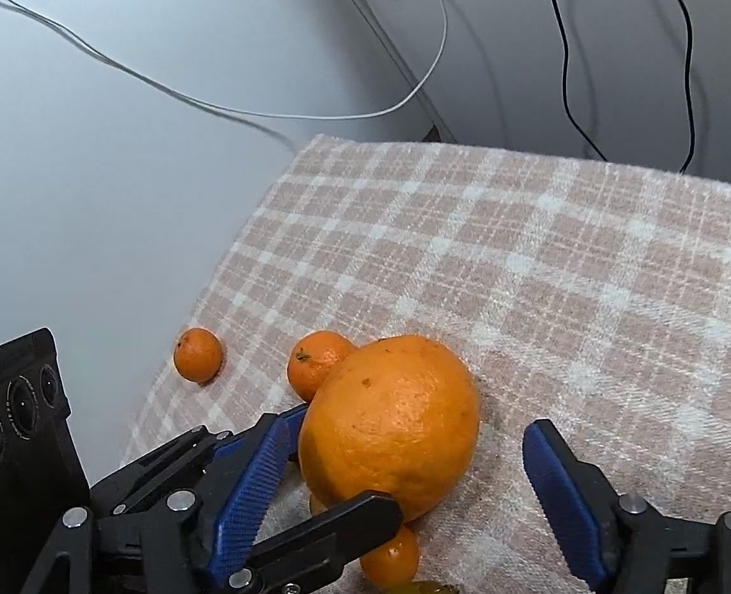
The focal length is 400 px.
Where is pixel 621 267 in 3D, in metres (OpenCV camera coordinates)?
(0.110, -0.014, 0.145)

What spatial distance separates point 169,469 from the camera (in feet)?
0.476

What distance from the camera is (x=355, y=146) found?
313 millimetres

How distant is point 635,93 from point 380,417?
373 mm

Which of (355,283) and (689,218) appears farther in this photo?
(355,283)

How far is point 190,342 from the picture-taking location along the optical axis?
10.25 inches

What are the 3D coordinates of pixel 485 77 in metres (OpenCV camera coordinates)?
(0.127, -0.248, 0.376)

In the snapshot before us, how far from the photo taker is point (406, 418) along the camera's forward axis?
0.111 m

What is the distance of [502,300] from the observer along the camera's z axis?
0.562 feet

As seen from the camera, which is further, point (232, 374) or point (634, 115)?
point (634, 115)

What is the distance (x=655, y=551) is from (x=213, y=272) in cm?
36.5

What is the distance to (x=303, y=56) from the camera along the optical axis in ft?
1.144

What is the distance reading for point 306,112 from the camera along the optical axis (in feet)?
1.223

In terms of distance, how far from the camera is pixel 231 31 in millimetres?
291

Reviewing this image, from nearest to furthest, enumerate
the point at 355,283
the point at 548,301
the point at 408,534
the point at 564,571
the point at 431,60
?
the point at 564,571 < the point at 408,534 < the point at 548,301 < the point at 355,283 < the point at 431,60

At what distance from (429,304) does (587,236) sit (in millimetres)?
84
